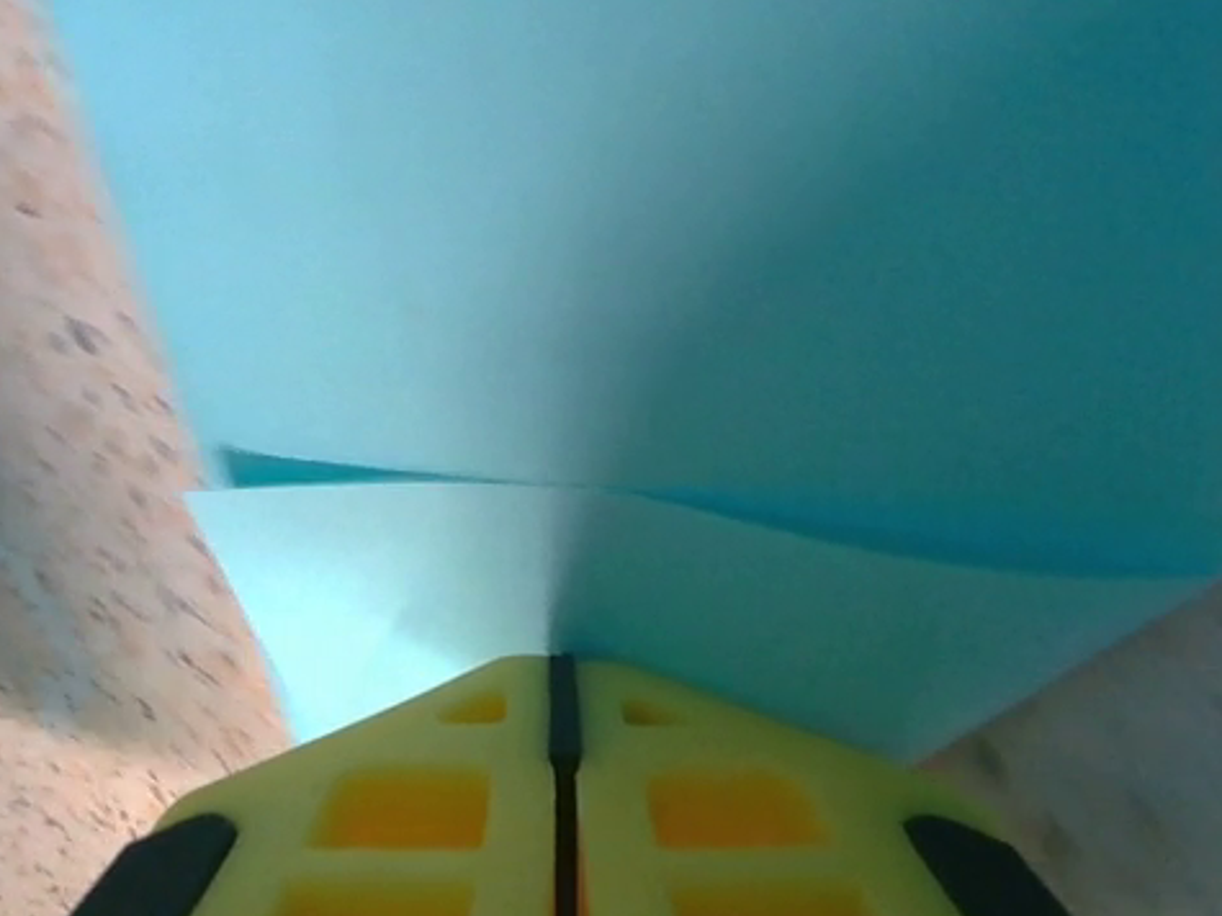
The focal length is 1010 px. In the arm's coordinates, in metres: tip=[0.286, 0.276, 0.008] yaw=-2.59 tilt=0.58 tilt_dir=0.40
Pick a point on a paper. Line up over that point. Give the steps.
Paper: pixel (711, 109)
Spot straight below the gripper: (578, 698)
Error right in the picture: about 0.012 m
Error up in the picture: about 0.055 m
Picture right, in the arm's axes = (cos(yaw), sin(yaw)) = (cos(-2.59), sin(-2.59)) = (-0.852, -0.524)
Picture up, in the arm's axes = (-sin(yaw), cos(yaw)) = (0.524, -0.852)
Move = error right * picture right + error up * picture up = 0.012 * (-0.852, -0.524) + 0.055 * (0.524, -0.852) = (0.019, -0.053) m
New position = tip + move = (0.286, 0.276) + (0.019, -0.053) = (0.305, 0.223) m
Length of the move = sqrt(0.019^2 + (-0.053)^2) = 0.056 m
Already lined up (within 0.02 m)? 0.056 >= 0.02, so no
